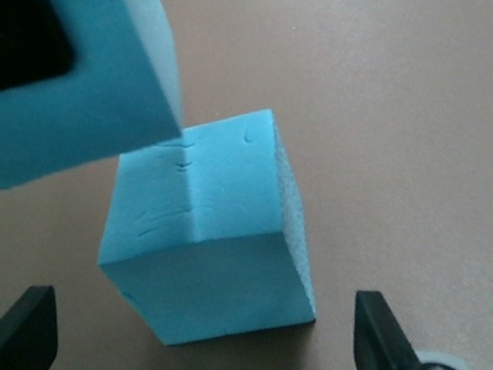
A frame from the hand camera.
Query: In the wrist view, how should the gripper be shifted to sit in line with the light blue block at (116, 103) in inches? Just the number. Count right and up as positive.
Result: -0.9, 2.6
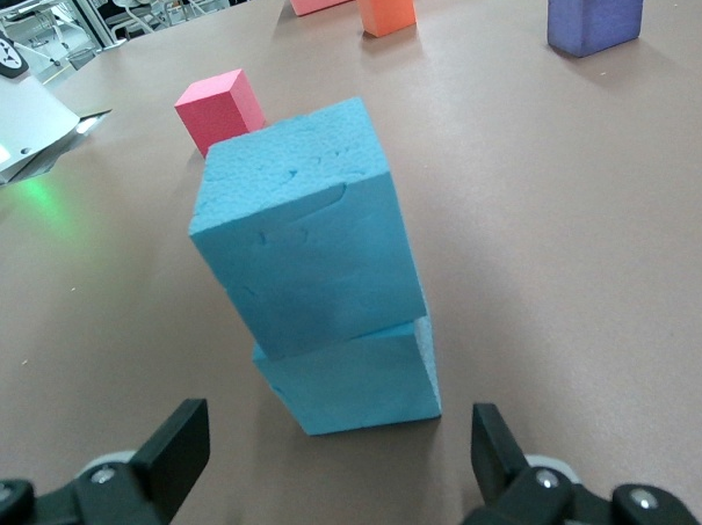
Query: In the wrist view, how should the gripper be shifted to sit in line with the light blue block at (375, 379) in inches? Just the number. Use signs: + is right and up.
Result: 0.4, 0.2
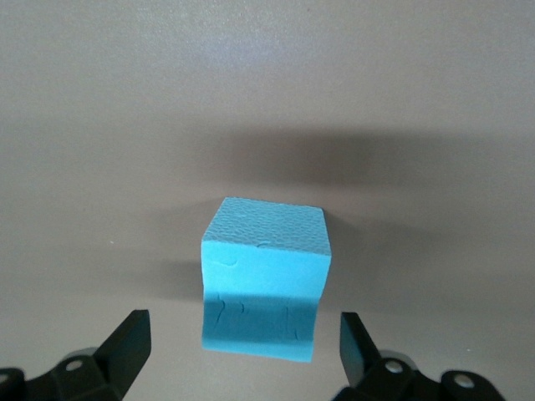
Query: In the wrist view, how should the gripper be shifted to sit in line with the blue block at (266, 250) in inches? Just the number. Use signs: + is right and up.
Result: 0.4, 1.5
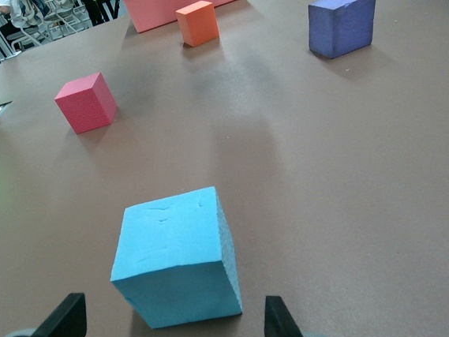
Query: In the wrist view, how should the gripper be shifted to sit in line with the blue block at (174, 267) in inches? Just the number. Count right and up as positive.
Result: -0.1, 0.7
